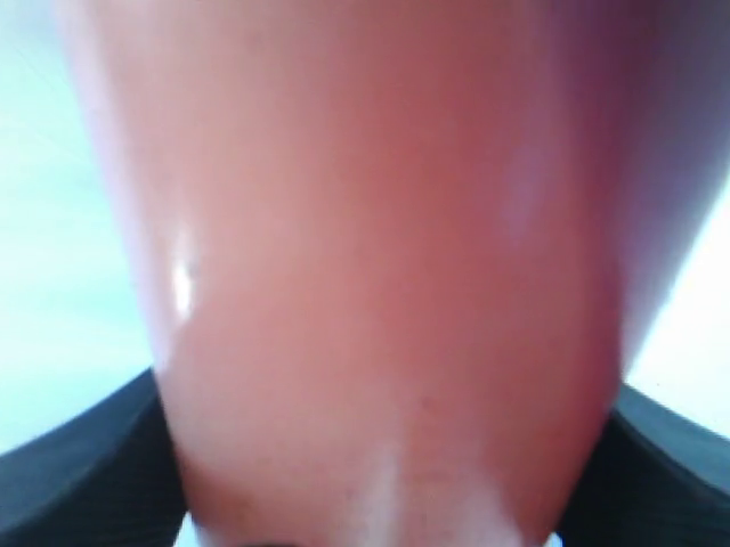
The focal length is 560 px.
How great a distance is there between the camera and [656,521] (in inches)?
2.93

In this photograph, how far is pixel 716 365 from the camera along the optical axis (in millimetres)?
358

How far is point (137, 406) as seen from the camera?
0.279 feet

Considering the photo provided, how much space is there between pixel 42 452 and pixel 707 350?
383 mm

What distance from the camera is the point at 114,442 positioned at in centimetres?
7.6

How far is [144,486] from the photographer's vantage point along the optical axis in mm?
82

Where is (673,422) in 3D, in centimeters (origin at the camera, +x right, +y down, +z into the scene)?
(4.5, 2.5, 8.2)

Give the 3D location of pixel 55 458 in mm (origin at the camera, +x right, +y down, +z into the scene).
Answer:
(-39, 27, 72)

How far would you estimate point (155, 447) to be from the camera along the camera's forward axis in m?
0.085

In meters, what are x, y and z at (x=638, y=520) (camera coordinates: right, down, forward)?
(0.038, 0.037, 0.078)

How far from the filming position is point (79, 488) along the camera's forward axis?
0.221ft

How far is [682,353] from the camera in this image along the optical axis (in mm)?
380

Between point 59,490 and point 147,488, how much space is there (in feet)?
0.065

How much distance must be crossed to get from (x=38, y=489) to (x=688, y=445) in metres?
0.081

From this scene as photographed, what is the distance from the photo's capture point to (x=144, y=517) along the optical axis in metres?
0.083
